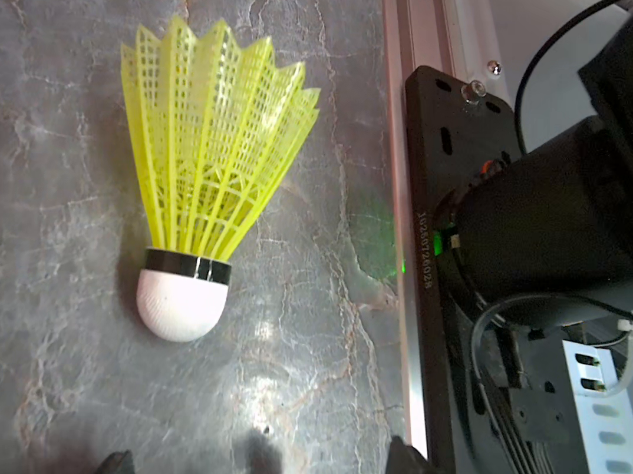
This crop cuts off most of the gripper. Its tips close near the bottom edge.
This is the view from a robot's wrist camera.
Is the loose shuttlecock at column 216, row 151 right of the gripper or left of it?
left
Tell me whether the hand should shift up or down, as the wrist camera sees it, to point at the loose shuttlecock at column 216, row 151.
up
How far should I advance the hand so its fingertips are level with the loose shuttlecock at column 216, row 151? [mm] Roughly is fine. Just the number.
45
